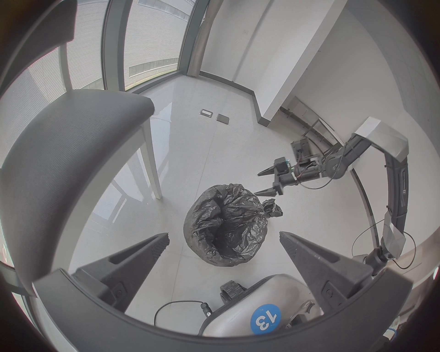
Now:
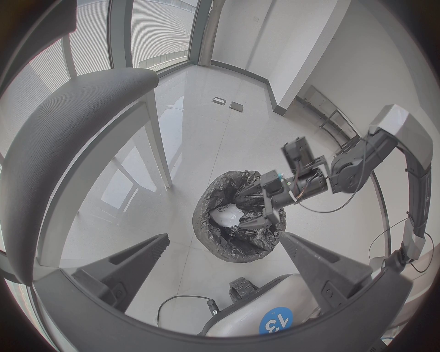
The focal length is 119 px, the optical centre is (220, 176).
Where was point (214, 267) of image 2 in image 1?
[205, 273]
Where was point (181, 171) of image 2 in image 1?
[171, 183]
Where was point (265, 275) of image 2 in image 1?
[253, 277]
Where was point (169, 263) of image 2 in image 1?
[162, 271]
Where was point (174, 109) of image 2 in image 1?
[163, 121]
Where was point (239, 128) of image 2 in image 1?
[225, 140]
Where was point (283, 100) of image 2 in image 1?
[268, 110]
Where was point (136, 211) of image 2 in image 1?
[128, 222]
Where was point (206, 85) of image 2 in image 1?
[194, 97]
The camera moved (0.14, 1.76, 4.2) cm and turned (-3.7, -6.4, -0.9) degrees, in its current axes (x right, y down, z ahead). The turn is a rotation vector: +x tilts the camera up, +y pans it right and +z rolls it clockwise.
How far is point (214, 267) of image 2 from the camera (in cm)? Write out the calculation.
In image 1: (205, 273)
Lens distortion: too large to triangulate
Depth by eye ≈ 39.7 cm
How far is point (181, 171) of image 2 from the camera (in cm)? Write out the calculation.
In image 1: (171, 183)
Lens distortion: small
With the camera's turn undone = (171, 183) rotated by (3.7, 6.4, 0.9) degrees = (186, 175)
Shift in x = 186 - 181 = 5 px, too small to triangulate
Depth by eye ≈ 55.9 cm
